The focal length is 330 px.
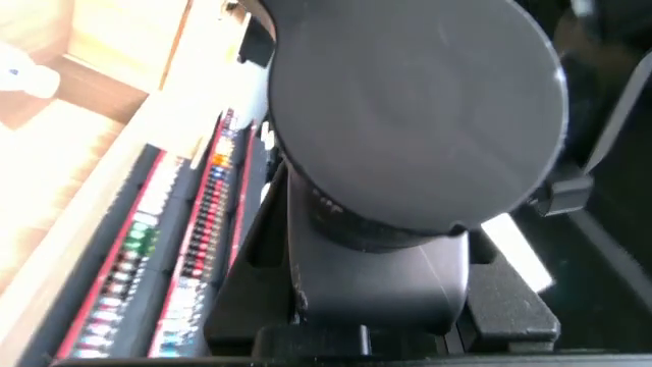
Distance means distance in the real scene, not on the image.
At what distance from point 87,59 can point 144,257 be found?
57.5 cm

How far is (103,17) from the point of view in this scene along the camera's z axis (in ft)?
2.821

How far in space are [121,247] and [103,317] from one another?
0.559 ft

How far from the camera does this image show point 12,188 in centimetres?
68.2

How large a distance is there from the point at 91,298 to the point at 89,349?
0.099 m

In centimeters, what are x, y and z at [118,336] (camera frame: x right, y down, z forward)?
(-42.5, 32.3, 67.5)

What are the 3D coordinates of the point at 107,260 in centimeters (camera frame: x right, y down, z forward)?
(-49.8, 18.3, 75.2)

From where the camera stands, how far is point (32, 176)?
0.724 metres

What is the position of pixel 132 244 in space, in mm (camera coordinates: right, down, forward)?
(-475, 157, 815)

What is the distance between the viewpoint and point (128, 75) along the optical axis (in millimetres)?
955

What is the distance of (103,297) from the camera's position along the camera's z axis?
27.77 inches

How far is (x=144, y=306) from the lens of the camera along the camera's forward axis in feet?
2.424

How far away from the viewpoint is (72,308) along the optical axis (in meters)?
0.664

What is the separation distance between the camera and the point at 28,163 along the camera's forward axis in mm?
744

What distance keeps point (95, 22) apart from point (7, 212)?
0.528 meters

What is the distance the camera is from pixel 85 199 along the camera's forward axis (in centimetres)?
63.6
